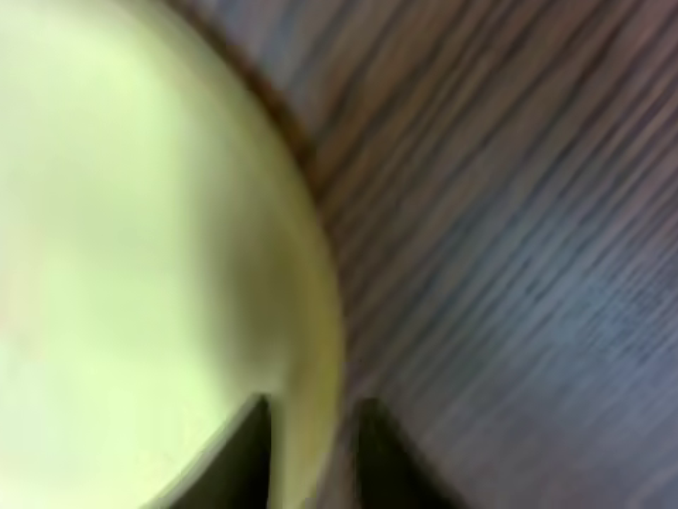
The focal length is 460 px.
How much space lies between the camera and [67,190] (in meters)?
0.10

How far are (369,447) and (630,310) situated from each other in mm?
78

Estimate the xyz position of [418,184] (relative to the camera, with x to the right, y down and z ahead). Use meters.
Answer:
(0.018, -0.016, 0.105)

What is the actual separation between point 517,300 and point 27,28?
0.13 meters

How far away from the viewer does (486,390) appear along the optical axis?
12.3cm

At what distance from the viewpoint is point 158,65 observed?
0.303ft

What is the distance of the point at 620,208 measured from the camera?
106 millimetres

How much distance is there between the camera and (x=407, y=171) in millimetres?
104

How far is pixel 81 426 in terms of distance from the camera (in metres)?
0.12

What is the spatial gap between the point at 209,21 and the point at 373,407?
0.279 ft

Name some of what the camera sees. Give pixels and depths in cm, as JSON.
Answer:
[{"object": "plate", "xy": [76, 212], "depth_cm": 10.5}]

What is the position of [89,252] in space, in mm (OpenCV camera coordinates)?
(-61, 0, 108)

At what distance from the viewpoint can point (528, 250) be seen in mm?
110

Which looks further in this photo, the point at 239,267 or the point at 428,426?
the point at 428,426

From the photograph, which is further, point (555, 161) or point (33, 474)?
point (33, 474)

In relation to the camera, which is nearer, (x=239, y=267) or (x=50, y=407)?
(x=239, y=267)

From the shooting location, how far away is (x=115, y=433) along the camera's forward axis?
0.12 metres

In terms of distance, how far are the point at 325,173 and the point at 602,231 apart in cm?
6.5
